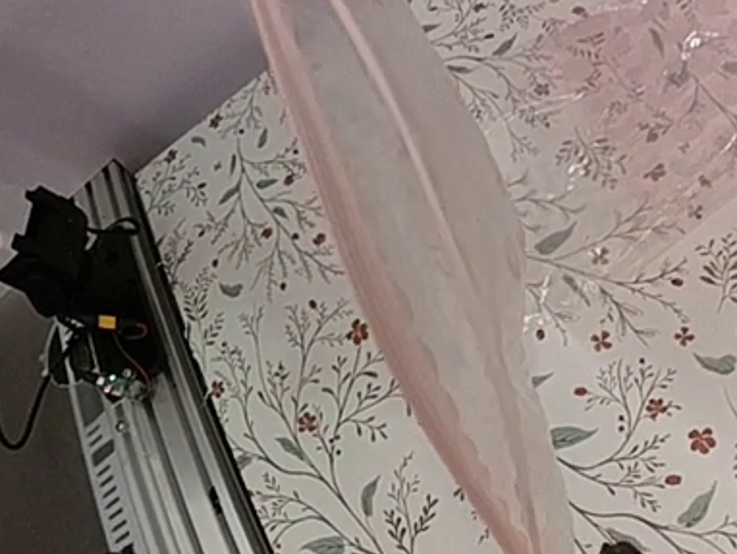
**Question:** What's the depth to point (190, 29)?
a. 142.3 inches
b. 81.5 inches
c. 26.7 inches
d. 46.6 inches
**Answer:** c.

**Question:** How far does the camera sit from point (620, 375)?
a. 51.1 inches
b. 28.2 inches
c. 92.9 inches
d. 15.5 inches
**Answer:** d.

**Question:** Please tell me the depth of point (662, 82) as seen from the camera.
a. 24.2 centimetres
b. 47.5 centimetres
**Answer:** b.

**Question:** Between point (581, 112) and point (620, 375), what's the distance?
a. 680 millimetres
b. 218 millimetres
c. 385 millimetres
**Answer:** b.

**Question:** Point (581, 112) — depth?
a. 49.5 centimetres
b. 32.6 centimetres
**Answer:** a.

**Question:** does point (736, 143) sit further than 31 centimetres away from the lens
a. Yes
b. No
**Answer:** a.

